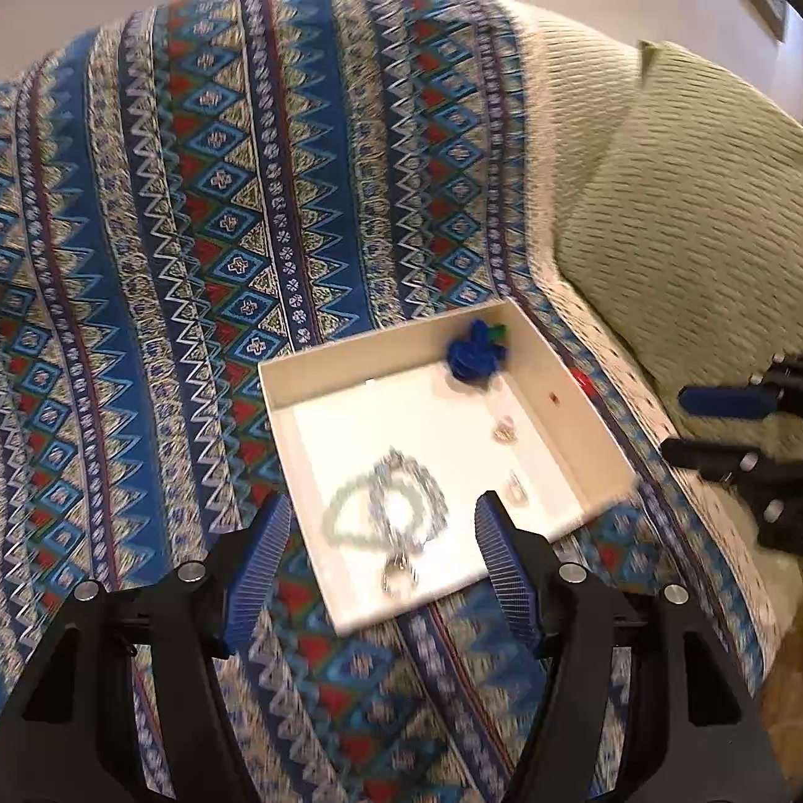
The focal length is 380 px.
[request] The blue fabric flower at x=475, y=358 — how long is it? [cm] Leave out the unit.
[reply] 5.5
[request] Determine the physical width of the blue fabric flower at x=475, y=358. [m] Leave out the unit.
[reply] 0.035
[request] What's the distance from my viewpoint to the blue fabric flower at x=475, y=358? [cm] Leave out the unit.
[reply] 28.4
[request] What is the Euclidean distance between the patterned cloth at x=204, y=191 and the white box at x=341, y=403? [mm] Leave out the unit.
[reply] 203
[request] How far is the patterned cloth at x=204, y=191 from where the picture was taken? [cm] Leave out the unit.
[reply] 23.8
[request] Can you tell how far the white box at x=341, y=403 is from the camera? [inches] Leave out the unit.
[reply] 11.6
